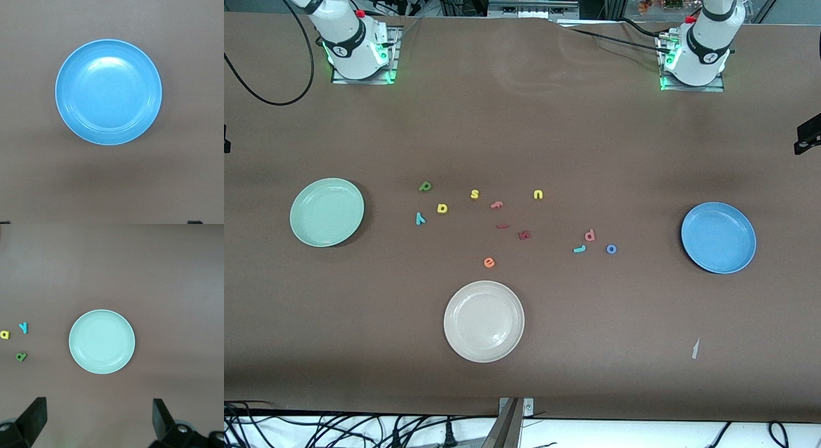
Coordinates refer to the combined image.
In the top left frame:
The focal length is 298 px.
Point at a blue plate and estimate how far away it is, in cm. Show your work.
Pixel: (108, 92)
Edges: (54, 92), (162, 92)
Size in the image = 162 - 54 = 108 px
True size ≈ 19.8 cm
Distance from the camera = focal length · true size / size in the image = 298 · 19.8 / 108 = 54.6 cm
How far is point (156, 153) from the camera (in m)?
0.60
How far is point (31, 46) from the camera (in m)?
0.55
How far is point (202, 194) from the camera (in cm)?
61.2
